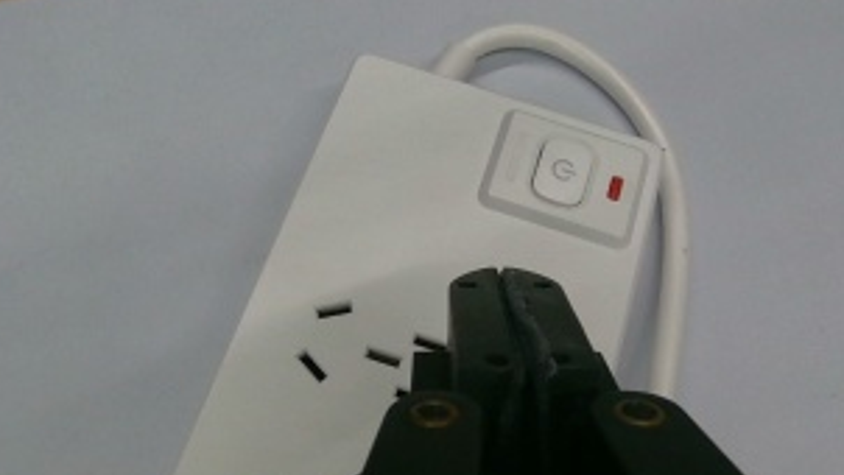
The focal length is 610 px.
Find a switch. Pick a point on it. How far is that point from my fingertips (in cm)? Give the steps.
Where the fingertips would meet: pixel (510, 356), depth ≈ 11.4 cm
Switch: pixel (568, 157), depth ≈ 15.0 cm
Forward = object depth - fingertip depth = 15.0 - 11.4 = 3.6 cm
Right of the fingertips ≈ 1.8 cm
Down from the fingertips ≈ -4.7 cm
Distance = √(forward² + right² + down²) = √(3.6² + 1.8² + (-4.7)²) = 6.2 cm
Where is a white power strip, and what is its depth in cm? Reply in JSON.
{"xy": [459, 183], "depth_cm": 14.9}
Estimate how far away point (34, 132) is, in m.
0.172
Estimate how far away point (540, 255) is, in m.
0.144
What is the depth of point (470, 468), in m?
0.065
